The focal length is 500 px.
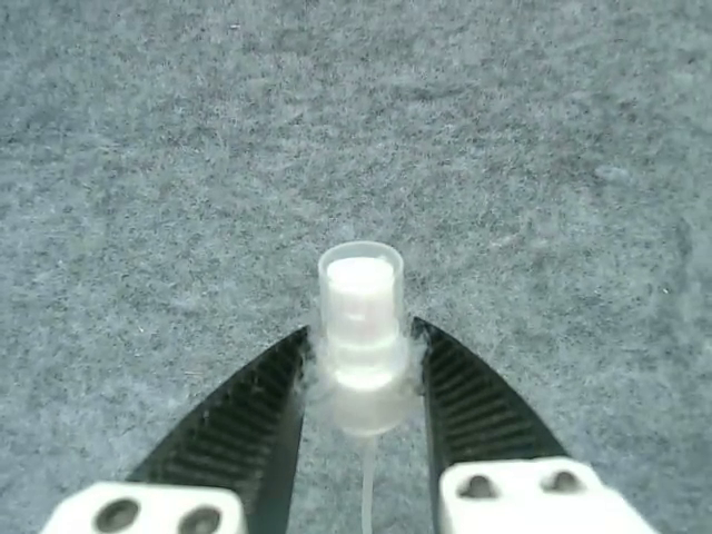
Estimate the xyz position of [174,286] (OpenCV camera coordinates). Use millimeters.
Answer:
(-69, 8, 190)

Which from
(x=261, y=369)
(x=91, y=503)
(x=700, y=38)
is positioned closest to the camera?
(x=91, y=503)

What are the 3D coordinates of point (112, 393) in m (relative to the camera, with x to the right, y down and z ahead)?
(-0.092, 0.048, 0.191)

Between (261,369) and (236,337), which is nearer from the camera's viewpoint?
(261,369)

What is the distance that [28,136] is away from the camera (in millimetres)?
193

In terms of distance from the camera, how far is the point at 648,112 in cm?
18.4

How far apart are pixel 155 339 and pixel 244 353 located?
0.112ft

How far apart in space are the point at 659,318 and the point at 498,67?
0.109m

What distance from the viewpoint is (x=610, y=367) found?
0.184 m

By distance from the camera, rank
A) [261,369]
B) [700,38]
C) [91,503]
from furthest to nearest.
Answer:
[700,38], [261,369], [91,503]

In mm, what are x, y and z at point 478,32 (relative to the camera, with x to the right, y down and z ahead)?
(46, -87, 187)

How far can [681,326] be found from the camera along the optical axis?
0.600 ft

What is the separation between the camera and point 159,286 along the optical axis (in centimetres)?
19.0

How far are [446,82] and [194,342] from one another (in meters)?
0.136

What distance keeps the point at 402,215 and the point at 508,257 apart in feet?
0.139

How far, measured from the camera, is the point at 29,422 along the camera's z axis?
0.192 metres

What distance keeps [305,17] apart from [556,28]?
9.3 centimetres

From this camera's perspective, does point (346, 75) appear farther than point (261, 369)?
Yes

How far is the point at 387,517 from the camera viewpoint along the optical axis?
0.185 m

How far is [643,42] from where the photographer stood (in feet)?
0.606

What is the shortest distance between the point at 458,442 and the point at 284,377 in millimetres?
41

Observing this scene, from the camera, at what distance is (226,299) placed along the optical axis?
7.45 inches
